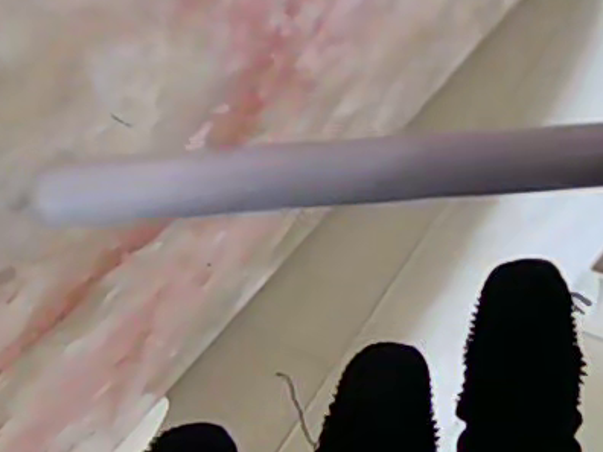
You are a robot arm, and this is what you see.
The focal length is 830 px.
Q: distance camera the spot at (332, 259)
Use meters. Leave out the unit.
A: 0.471
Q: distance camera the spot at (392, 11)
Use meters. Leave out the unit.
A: 0.381
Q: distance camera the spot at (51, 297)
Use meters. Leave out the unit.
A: 0.344
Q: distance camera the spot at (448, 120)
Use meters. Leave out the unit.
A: 0.475
